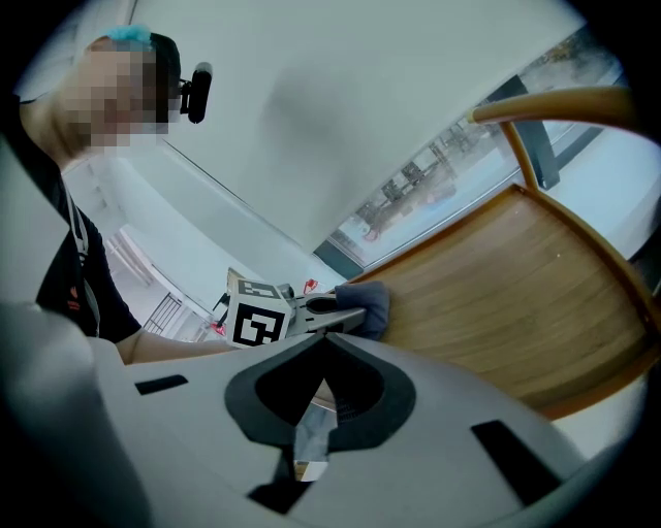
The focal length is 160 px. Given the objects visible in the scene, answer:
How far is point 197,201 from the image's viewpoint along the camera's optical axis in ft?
1.685

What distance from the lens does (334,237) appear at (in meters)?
0.844

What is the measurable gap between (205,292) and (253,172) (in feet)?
4.104

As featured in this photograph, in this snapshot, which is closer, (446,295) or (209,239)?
(446,295)

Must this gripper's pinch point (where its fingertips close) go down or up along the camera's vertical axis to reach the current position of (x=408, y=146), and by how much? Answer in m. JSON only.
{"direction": "up", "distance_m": 0.329}

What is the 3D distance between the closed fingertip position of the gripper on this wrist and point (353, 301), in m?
0.133

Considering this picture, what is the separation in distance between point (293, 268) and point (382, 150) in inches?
20.98

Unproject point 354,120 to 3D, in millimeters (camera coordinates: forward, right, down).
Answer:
(307, 63, -346)

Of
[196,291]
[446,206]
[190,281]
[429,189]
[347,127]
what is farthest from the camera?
[196,291]

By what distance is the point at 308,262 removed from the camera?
2.331ft

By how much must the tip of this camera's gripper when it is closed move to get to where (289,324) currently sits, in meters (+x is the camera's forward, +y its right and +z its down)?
(0.077, -0.043, 0.029)

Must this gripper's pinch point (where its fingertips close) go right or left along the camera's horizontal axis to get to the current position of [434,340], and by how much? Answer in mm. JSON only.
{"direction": "right", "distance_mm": 135}

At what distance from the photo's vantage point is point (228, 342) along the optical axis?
0.476 feet

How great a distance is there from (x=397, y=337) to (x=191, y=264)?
3.726 ft

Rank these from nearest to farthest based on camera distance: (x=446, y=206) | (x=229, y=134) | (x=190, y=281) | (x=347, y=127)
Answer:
(x=347, y=127)
(x=229, y=134)
(x=446, y=206)
(x=190, y=281)

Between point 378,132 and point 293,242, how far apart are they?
544 mm

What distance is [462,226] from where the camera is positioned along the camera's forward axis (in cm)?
22.1

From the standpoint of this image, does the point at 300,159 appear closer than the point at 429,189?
Yes

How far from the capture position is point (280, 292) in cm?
19.9

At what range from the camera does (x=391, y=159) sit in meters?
0.344

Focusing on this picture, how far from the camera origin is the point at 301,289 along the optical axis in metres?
0.629

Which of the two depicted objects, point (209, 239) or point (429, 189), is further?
point (429, 189)

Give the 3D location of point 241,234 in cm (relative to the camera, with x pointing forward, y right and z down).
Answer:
(57.7, -35.6, -10.0)

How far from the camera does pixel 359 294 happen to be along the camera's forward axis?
233mm

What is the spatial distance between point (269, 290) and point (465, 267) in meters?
0.273

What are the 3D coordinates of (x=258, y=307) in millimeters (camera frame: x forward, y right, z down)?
(151, -74, 51)

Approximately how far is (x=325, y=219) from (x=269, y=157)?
0.288 m
